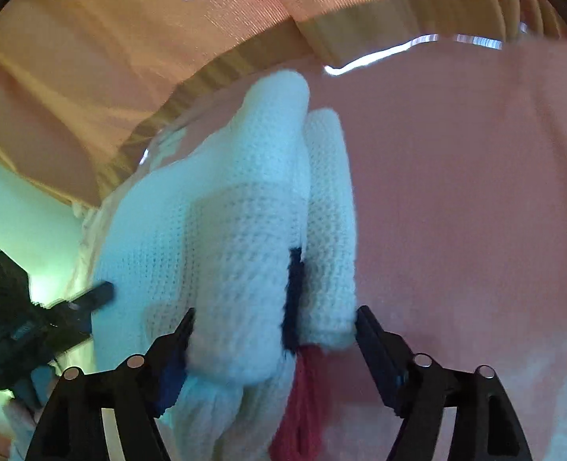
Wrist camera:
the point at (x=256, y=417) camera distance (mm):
92
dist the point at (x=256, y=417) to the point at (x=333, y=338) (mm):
55
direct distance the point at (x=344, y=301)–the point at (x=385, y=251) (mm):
46
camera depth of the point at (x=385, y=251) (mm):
128
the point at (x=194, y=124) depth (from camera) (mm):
379
